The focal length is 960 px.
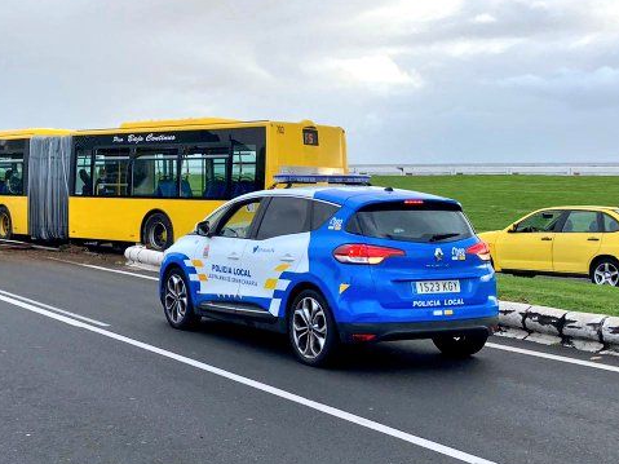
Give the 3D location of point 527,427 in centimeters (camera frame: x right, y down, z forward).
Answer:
(152, 138, 696)

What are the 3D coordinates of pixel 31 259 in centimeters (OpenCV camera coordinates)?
(-635, 62, 2138)

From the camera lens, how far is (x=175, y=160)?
21404mm

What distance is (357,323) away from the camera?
8.72m

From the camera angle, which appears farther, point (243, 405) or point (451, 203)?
point (451, 203)

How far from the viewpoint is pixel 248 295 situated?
10.1m

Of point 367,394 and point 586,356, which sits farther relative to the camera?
point 586,356

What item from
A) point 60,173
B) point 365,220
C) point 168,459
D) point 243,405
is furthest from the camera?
point 60,173

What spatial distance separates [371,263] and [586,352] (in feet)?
9.51

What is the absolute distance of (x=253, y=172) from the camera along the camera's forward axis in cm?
1985

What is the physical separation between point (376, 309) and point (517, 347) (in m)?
2.52

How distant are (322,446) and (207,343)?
13.8 ft

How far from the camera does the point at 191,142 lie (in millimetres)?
21054

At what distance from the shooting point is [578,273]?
58.4 ft

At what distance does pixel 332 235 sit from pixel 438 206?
1.12m

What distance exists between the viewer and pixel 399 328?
28.8 ft

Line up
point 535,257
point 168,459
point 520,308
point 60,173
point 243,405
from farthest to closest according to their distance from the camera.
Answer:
point 60,173 → point 535,257 → point 520,308 → point 243,405 → point 168,459

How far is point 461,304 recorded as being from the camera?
362 inches

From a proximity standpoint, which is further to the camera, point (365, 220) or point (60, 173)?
point (60, 173)

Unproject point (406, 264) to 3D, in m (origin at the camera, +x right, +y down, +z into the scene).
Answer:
(0.87, 0.30, 8.91)

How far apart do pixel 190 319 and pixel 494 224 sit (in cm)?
2125

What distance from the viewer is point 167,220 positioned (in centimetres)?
2164

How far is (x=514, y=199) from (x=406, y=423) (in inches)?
1349
